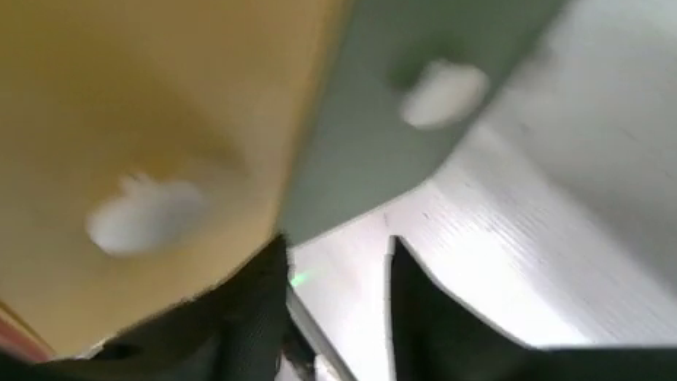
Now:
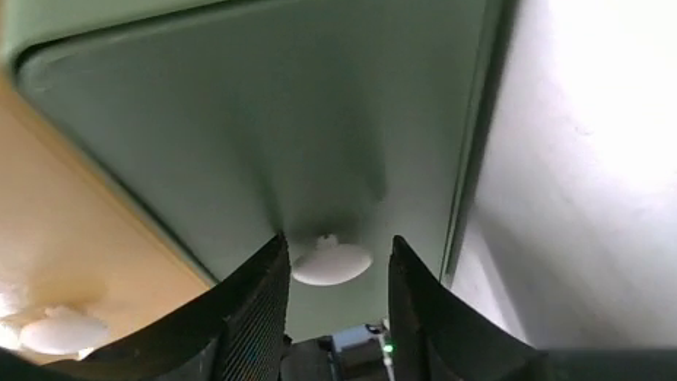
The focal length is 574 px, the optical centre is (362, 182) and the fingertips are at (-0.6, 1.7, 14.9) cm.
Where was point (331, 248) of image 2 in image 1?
[440, 74]
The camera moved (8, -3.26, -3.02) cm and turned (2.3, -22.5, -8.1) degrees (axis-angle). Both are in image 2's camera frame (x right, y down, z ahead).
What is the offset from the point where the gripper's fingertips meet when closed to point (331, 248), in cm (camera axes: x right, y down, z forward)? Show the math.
Same point in image 1: (440, 74)
Lens distortion: small
Corrected for the turn = (440, 74) rotated by (-2.3, 22.5, 8.1) degrees = (710, 115)
Disparity in x = 710 - 331 = 379 px
Pixels from centre = 710 - 362 = 348 px
Depth = (focal length * move right - pixels from centre * move ahead) / disparity = (574 * 8 - 348 * (-3.02)) / 379 = (4592 - (-1050.96)) / 379 = 5642.96 / 379 = 14.9 cm
Right of the camera = (x - centre x) * depth / focal length = (331 - 362) * 14.9 / 574 = -0.8 cm
Down from the camera = (y - centre y) * depth / focal length = (248 - 182) * 14.9 / 574 = 1.7 cm
Offset = (right, down, depth) - fingertips = (-0.8, 1.7, 14.9) - (-0.6, 1.7, 14.9) = (-0.2, 0.0, 0.0) cm
Between the fingers? yes
